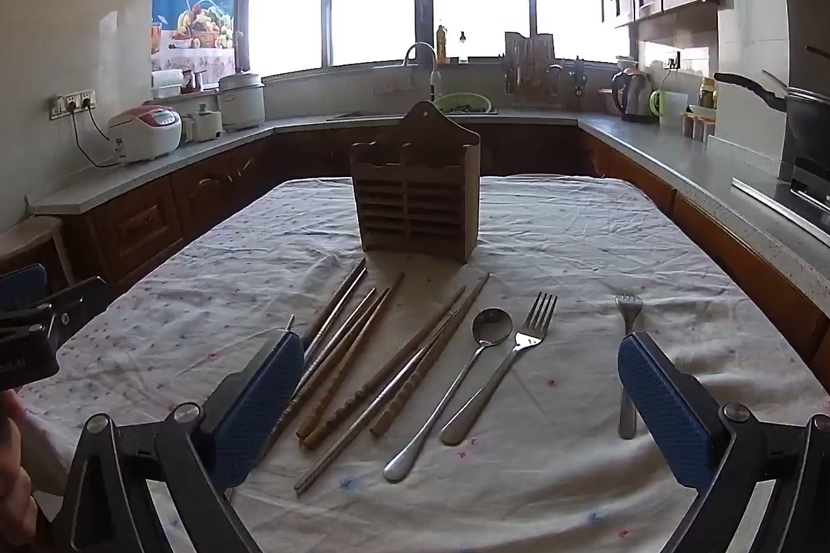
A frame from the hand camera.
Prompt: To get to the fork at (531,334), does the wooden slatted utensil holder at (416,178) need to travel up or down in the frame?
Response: down

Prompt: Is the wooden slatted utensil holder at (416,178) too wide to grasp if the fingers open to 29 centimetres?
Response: no

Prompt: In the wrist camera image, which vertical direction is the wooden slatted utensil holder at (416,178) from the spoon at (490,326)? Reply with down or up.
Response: up

